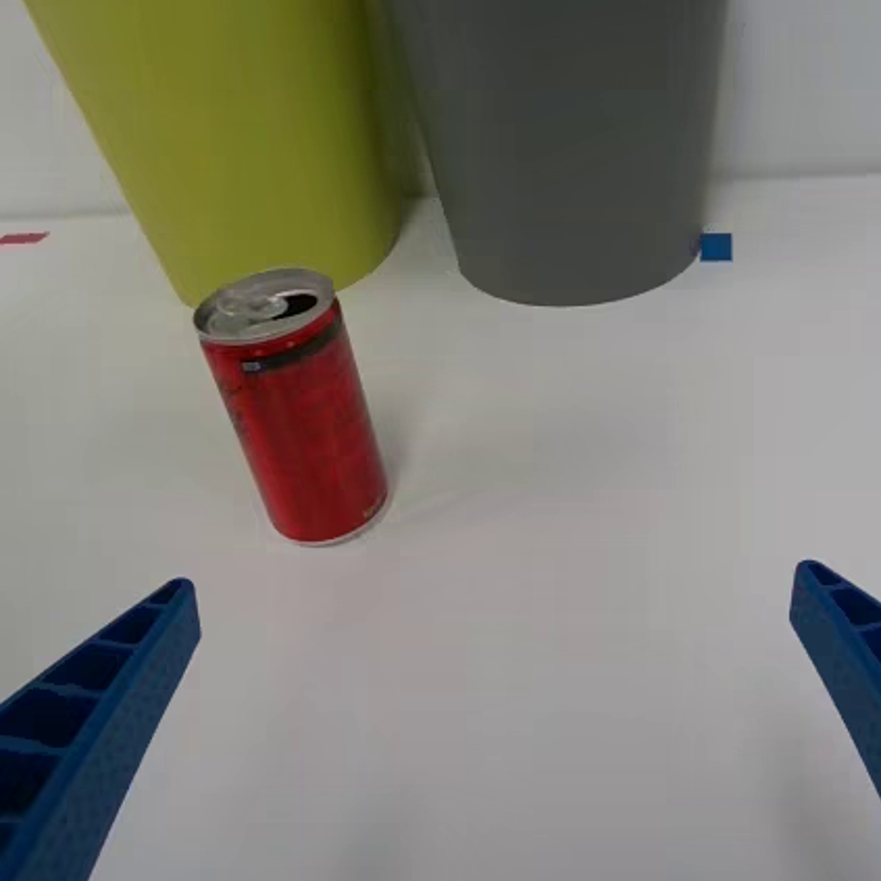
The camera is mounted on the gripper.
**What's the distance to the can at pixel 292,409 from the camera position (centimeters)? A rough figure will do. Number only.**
30

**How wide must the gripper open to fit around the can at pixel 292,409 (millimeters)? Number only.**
49

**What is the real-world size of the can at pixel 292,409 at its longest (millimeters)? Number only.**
110

